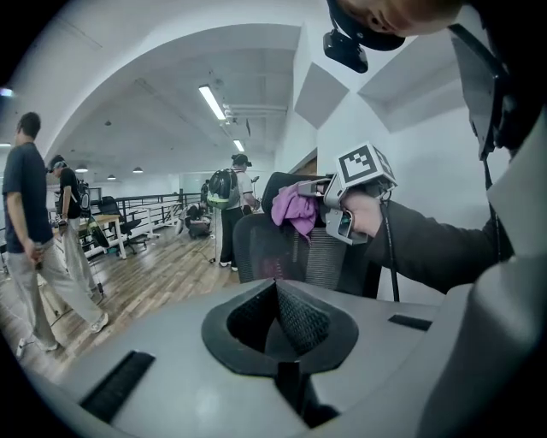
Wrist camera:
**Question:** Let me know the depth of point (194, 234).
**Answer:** 320.0 cm.

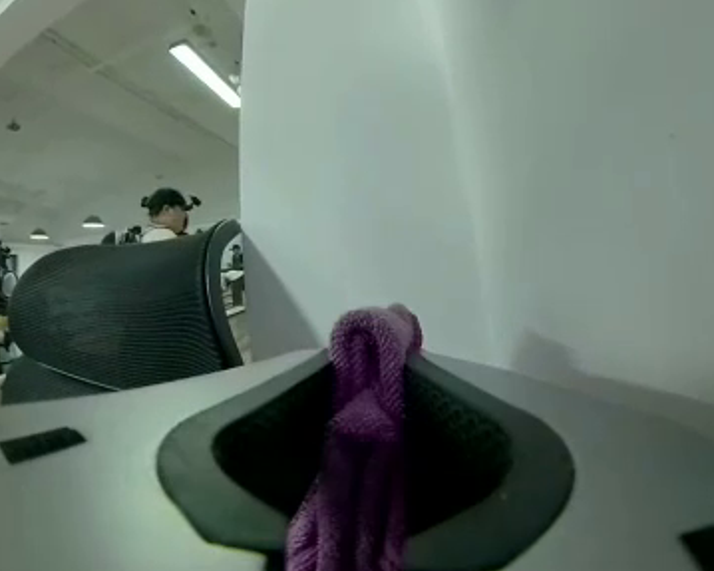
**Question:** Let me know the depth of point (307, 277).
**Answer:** 25.2 cm.

